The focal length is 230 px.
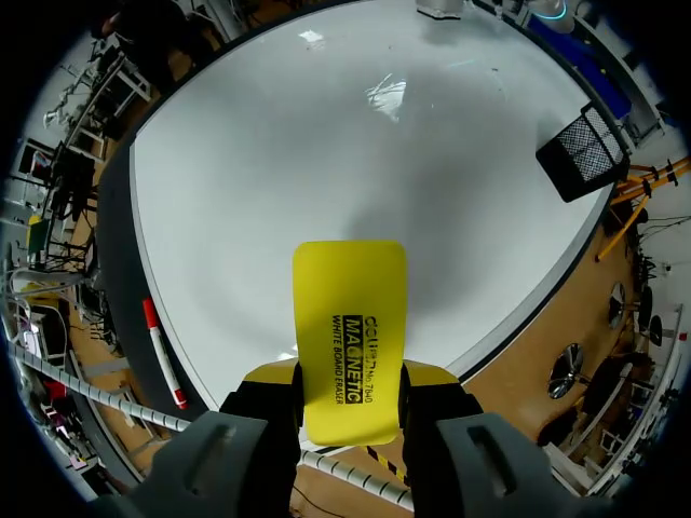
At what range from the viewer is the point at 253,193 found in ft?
0.650

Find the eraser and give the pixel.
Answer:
(351, 336)

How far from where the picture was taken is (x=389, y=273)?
0.319 ft

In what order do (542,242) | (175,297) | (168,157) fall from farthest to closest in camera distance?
(168,157)
(175,297)
(542,242)

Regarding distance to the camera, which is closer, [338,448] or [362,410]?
[362,410]

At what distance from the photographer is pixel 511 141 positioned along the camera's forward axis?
18.2 centimetres

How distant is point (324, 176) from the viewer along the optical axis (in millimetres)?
194

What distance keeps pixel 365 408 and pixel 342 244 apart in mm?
80

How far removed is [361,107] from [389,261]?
0.191 m

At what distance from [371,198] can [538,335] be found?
0.749 feet

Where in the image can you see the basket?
[583, 151]

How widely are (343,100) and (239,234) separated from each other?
0.178 meters

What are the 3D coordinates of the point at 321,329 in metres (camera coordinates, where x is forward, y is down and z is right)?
(0.096, 0.029, -0.013)

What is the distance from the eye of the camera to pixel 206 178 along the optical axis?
0.206m

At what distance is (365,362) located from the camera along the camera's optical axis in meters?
0.096

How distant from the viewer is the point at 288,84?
20.9 cm

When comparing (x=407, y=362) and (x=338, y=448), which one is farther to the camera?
(x=338, y=448)

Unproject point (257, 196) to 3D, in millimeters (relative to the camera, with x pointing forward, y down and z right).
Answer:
(197, -64, -90)

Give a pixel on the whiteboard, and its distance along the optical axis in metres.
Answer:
(282, 141), 0.201 metres

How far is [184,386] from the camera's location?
19.6cm
